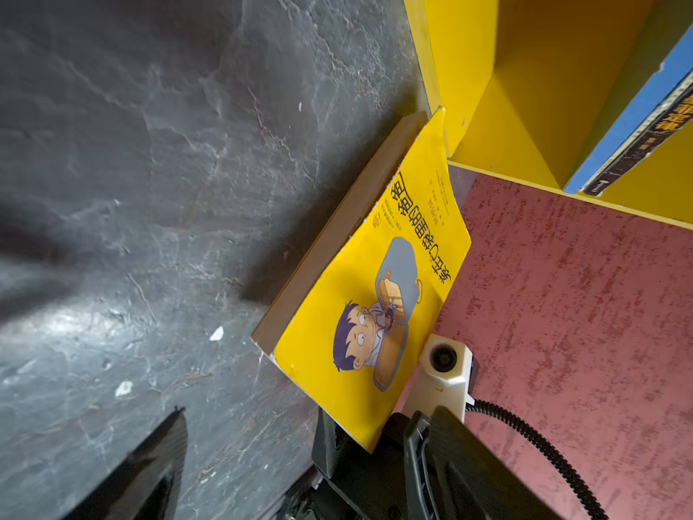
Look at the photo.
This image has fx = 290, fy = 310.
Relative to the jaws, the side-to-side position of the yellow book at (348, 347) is 26 mm to the right.
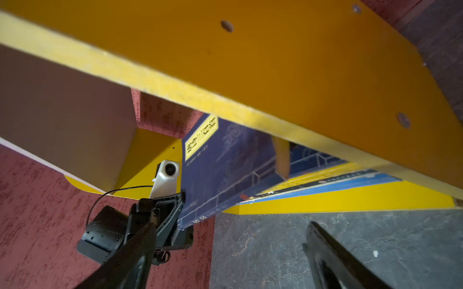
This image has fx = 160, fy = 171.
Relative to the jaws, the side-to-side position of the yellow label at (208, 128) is 24 mm to the left.
